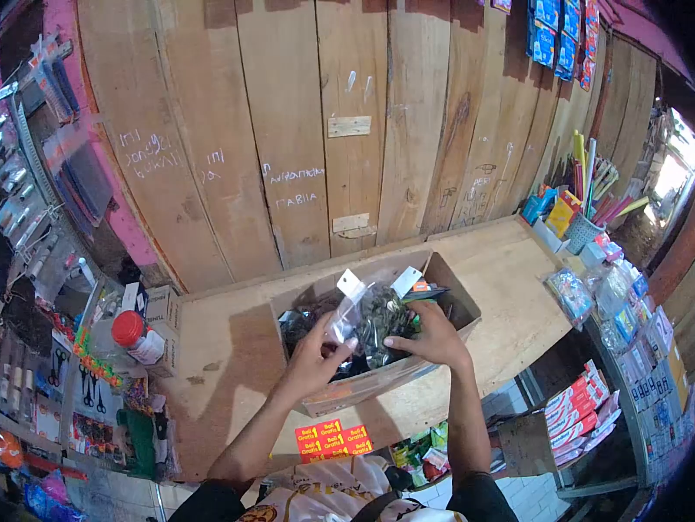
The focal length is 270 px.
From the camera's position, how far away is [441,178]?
87.3 centimetres

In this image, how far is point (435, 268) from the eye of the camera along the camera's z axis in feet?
1.98

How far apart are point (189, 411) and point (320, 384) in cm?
50.4

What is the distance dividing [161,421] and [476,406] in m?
0.77

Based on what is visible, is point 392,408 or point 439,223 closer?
point 392,408

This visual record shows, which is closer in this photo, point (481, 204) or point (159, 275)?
point (159, 275)

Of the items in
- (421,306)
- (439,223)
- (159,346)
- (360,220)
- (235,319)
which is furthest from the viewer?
(439,223)

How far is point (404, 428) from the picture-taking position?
0.58m

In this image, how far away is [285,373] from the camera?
35.1 cm

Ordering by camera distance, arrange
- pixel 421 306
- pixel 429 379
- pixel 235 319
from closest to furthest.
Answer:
pixel 421 306, pixel 429 379, pixel 235 319

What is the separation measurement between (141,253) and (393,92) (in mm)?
866

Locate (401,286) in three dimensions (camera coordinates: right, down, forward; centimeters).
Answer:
(11.2, 5.3, 54.9)

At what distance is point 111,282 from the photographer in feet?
2.18

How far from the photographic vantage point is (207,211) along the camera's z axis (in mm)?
694

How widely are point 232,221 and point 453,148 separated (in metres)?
0.76

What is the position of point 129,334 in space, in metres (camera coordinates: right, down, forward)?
(-0.510, 0.178, 0.455)

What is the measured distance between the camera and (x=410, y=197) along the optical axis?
2.908ft

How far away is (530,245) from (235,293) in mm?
1243

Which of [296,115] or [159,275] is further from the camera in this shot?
[159,275]

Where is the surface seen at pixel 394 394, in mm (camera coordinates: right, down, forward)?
(132, 353, 637)

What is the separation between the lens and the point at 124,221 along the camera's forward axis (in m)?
0.55

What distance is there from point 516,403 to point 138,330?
188.5 cm

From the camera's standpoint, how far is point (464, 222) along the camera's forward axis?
42.83 inches
